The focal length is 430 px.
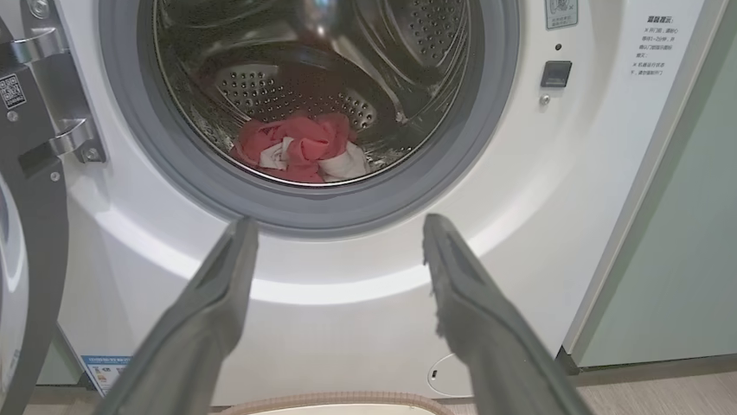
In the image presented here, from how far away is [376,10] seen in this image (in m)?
0.596

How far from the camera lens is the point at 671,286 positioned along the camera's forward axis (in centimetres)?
50.8

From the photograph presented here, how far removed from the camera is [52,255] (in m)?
0.328

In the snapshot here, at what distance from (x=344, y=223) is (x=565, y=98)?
23.3 centimetres

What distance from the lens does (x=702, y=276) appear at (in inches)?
19.77

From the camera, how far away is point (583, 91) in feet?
1.172

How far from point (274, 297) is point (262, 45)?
0.368m

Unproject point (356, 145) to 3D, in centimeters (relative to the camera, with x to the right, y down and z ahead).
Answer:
(-1.8, -9.1, 62.1)

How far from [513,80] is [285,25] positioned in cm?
37.7

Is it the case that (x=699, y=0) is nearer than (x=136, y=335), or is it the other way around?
(x=699, y=0)

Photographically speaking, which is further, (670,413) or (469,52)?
(670,413)

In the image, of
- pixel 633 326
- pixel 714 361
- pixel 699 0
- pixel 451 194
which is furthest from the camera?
pixel 714 361

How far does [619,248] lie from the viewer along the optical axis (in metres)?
0.476

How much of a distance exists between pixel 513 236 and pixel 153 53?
369 millimetres

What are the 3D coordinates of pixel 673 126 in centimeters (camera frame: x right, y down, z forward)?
(27.9, -7.4, 38.9)

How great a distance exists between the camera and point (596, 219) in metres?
0.426

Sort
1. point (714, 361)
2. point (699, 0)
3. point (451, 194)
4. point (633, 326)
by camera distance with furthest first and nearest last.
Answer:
point (714, 361) → point (633, 326) → point (451, 194) → point (699, 0)

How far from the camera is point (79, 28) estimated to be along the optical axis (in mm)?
302

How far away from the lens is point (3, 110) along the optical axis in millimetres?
267

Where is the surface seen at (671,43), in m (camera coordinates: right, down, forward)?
(0.235, -0.127, 0.323)

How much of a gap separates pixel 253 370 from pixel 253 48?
0.443 meters

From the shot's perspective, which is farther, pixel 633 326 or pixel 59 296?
pixel 633 326

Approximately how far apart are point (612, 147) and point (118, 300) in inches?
20.21
